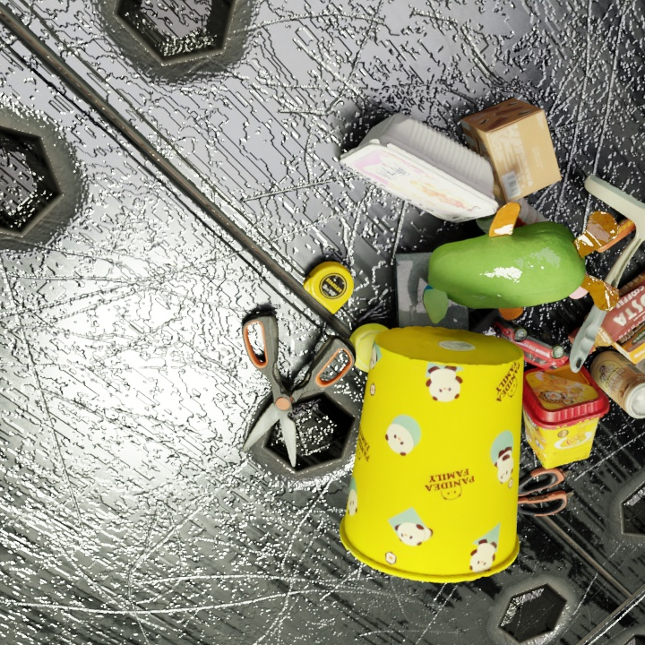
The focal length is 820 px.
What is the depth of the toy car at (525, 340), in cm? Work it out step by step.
Endpoints: (492, 328), (566, 364)
True size ≈ 11.7 cm
Size in pixels = sqrt((566 - 492)^2 + (364 - 328)^2) = 82 px
Depth = focal length * true size / size in pixels = 820 * 11.7 / 82 = 117.0 cm
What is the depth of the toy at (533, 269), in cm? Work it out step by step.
Endpoints: (425, 306), (617, 293)
True size ≈ 23.8 cm
Size in pixels = sqrt((617 - 425)^2 + (306 - 293)^2) = 192 px
Depth = focal length * true size / size in pixels = 820 * 23.8 / 192 = 101.6 cm
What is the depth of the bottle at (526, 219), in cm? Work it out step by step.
Endpoints: (485, 217), (586, 294)
True size ≈ 17.0 cm
Size in pixels = sqrt((586 - 485)^2 + (294 - 217)^2) = 127 px
Depth = focal length * true size / size in pixels = 820 * 17.0 / 127 = 109.8 cm
